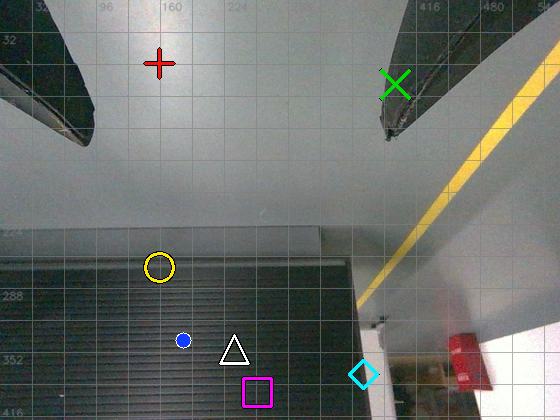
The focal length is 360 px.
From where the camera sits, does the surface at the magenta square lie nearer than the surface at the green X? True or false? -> False.
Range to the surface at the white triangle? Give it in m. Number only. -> 1.137
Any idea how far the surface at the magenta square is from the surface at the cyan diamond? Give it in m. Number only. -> 0.339
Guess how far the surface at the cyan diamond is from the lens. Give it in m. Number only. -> 1.118
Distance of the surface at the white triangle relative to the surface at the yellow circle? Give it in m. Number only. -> 0.397
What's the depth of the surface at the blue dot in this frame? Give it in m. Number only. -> 1.146
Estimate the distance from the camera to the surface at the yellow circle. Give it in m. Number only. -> 1.274
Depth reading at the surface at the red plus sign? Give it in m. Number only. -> 0.757
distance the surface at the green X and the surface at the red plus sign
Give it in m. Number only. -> 0.766
